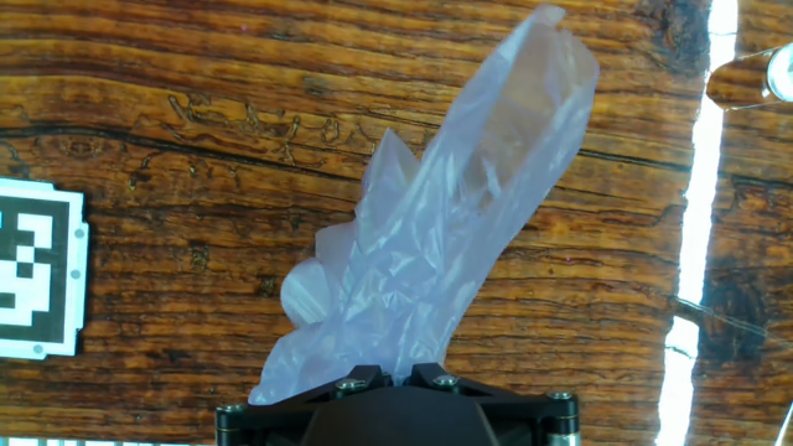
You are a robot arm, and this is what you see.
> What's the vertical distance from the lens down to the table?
61.6 centimeters.
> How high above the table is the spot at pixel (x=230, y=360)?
0.0 centimeters.
